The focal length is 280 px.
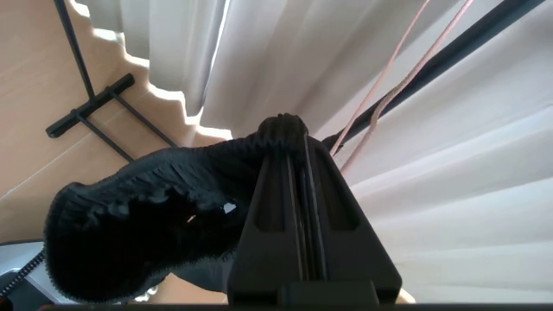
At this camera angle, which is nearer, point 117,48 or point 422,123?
point 422,123

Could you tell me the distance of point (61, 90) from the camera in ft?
3.788

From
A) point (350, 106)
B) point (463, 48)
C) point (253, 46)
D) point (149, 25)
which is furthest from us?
point (149, 25)

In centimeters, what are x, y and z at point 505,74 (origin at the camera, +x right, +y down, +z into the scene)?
(39.8, -14.0, 48.7)

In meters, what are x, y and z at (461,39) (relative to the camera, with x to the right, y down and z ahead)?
(0.166, -0.104, 0.250)

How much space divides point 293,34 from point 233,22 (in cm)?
18.6

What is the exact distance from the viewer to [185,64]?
1111 millimetres

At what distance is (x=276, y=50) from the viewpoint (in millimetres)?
747

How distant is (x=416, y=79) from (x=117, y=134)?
118.5cm

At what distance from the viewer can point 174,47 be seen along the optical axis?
1.030 meters

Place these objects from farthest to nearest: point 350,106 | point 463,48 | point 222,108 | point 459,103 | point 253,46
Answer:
point 222,108
point 253,46
point 350,106
point 459,103
point 463,48

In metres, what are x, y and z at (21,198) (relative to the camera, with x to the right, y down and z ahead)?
(-0.892, 0.150, 0.976)

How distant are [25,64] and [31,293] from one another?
3.011 ft

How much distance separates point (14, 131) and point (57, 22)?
0.555 m

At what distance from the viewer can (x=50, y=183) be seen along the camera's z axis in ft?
3.354

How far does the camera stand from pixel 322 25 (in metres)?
0.616

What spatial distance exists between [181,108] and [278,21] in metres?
0.757

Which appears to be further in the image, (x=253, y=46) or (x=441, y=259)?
(x=441, y=259)

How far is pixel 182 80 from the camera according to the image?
3.977 ft

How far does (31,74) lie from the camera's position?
1.135 m

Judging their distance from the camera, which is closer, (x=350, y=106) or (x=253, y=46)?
(x=350, y=106)

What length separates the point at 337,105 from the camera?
74.2cm

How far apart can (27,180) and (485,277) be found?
160.7 cm
